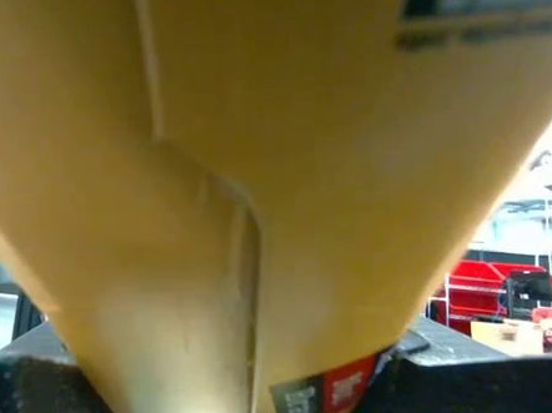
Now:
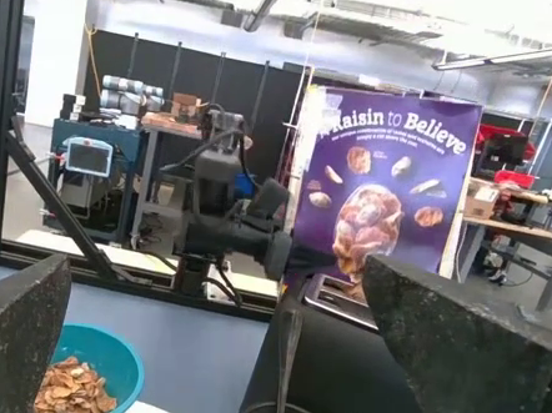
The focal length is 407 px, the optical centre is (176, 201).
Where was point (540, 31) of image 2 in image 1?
hidden
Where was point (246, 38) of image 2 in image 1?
hidden
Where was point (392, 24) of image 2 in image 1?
hidden
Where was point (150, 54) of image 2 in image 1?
hidden
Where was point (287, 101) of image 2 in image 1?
hidden
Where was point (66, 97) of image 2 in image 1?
hidden
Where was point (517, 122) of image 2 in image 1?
[532, 258]
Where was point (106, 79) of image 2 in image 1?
hidden
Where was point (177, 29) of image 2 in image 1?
hidden
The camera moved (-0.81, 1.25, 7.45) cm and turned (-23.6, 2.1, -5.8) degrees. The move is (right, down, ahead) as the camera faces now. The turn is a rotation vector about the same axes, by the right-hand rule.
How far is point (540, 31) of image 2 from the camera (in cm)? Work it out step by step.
In image 1: hidden, so can't triangulate
Depth ≈ 392.6 cm
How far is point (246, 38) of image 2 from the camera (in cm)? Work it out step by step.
In image 1: hidden, so can't triangulate
Depth ≈ 460.6 cm
